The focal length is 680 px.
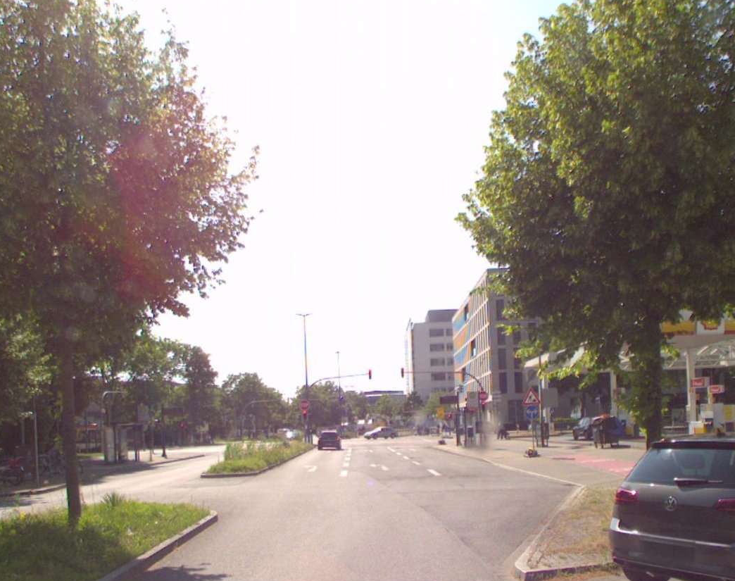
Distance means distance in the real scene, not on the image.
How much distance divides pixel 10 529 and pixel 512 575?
229 inches

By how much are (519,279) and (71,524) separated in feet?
22.5

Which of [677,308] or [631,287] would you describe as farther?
[677,308]

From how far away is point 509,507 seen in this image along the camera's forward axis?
486 inches

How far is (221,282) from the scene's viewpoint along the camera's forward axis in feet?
29.3

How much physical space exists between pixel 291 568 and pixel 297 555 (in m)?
0.77

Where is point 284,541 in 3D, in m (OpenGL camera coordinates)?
(-1.12, -3.33, -8.77)

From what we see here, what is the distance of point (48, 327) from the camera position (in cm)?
1062

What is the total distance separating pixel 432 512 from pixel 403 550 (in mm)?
4059

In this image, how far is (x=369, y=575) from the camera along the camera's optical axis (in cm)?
655

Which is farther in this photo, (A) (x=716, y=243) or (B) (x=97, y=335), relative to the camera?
(B) (x=97, y=335)

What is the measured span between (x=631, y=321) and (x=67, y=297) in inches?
277

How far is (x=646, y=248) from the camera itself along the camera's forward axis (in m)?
8.50

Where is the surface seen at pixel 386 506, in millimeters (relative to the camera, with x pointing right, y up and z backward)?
(376, -4200, -13020)

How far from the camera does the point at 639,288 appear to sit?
8628 millimetres

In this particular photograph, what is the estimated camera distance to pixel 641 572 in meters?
6.02

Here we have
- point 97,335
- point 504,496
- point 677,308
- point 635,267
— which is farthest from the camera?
point 504,496

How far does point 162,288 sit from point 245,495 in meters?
8.64

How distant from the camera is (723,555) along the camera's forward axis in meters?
4.92

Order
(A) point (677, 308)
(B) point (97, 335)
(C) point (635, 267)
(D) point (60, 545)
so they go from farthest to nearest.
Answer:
(A) point (677, 308) > (B) point (97, 335) > (C) point (635, 267) > (D) point (60, 545)

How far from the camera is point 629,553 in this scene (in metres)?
5.62

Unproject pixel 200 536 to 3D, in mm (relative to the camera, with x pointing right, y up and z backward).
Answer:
(-2381, -3441, -9239)

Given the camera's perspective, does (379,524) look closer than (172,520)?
No
